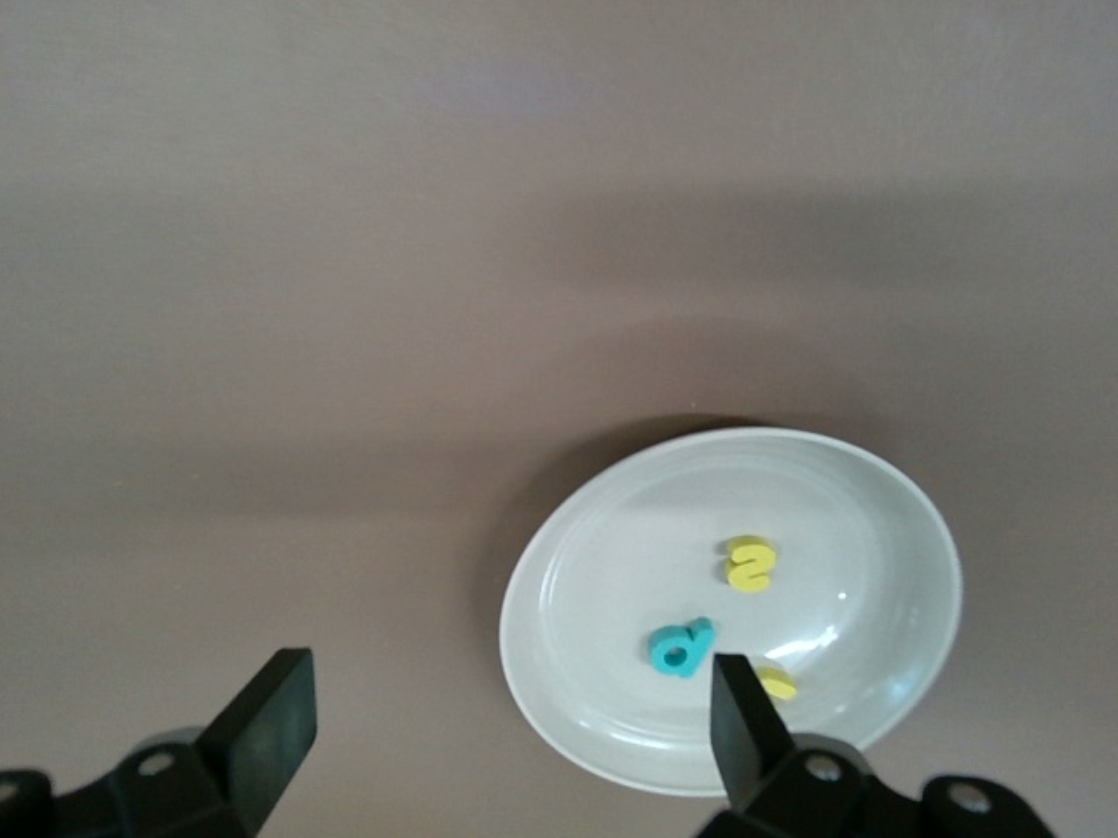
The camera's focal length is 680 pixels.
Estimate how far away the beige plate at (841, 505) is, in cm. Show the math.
Real size ≈ 19.7 cm
Opposite edges: (506, 680), (951, 534)
Apparent size = √((951 − 506)² + (680 − 534)²) = 468 px
Distance from the camera = focal length × real size / apparent size = 680 × 19.7 / 468 = 28.6 cm
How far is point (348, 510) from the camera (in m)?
0.291
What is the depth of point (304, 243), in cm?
24.8
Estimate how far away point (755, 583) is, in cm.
29.7
